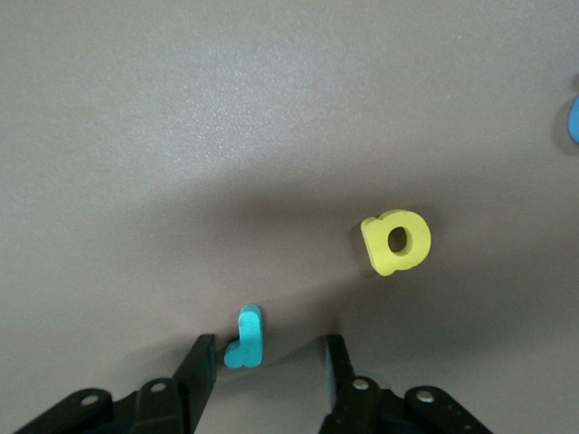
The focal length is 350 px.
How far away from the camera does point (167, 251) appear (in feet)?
0.48

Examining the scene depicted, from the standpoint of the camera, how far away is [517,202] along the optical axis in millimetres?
147

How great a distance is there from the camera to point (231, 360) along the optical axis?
0.15 metres

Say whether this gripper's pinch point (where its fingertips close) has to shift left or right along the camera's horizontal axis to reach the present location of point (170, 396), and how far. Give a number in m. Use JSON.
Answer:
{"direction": "left", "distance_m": 0.028}

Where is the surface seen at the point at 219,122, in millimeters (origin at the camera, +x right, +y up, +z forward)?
(-29, 39, 138)

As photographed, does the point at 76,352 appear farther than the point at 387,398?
Yes

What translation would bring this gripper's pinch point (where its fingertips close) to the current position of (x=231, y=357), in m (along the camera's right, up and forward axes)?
(-0.016, 0.004, -0.017)

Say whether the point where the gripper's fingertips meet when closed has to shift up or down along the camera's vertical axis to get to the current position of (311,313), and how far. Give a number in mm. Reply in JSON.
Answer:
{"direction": "up", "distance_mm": 22}

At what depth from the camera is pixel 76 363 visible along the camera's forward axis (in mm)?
153

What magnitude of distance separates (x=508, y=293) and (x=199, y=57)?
164mm

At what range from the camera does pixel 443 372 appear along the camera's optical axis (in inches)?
6.27

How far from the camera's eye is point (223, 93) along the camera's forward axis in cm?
13.7

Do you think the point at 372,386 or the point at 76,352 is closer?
the point at 372,386

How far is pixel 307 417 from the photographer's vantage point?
0.16 m

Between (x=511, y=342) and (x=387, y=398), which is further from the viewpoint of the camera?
(x=511, y=342)

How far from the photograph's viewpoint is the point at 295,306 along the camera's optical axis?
0.498 feet

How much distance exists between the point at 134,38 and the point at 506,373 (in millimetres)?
214

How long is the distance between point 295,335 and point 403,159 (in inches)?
3.48

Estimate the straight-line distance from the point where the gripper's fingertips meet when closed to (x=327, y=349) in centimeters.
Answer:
3.0

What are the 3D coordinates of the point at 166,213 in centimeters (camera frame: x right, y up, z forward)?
(-5.2, 0.3, 14.4)

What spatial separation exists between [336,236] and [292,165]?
35 mm

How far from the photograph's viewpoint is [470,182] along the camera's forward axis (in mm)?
145

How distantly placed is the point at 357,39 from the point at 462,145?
60 mm

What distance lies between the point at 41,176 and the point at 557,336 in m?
0.23

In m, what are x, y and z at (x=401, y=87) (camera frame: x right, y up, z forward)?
(0.043, 0.053, 0.138)
